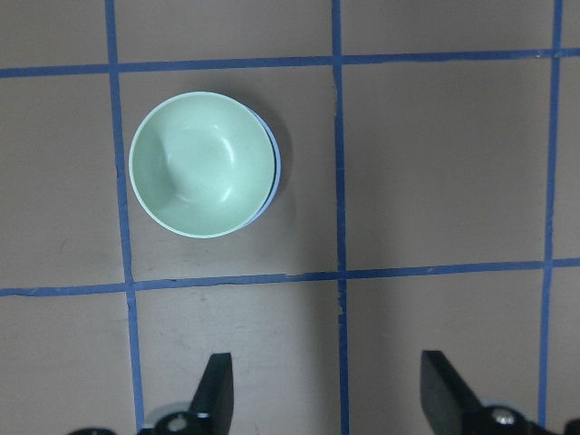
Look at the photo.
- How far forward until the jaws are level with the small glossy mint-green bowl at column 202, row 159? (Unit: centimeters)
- Roughly 30.0 centimeters
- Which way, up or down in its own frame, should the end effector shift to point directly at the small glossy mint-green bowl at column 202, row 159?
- Up
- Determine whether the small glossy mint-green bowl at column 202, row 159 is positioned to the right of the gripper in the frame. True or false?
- False
